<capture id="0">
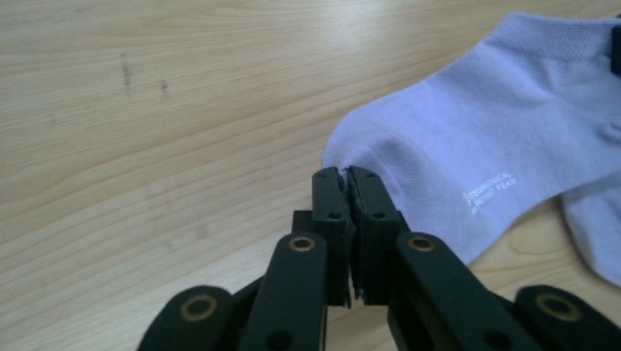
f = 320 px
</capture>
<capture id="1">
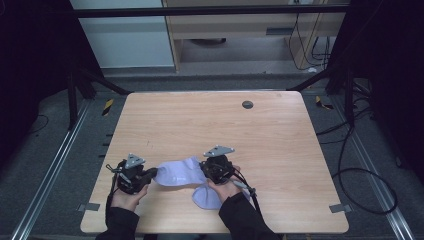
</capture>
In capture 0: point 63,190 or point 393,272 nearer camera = point 393,272
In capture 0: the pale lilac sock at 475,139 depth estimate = 6.1 inches
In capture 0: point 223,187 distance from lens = 6.7 inches
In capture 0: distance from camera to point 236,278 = 5.8 inches
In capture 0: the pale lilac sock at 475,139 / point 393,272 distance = 4.4 inches
